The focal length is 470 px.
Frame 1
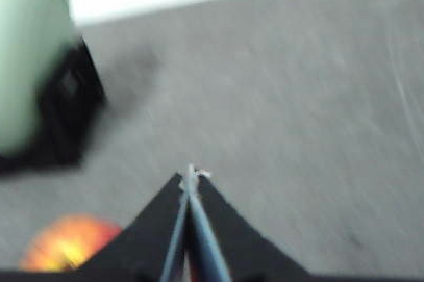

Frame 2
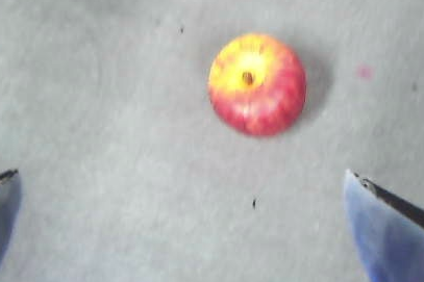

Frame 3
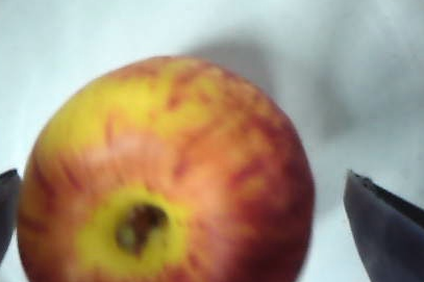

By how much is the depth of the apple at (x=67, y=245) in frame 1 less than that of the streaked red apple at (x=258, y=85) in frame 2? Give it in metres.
0.055 meters
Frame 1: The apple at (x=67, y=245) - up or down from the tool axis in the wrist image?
Down
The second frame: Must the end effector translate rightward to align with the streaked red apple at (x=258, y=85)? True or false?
True
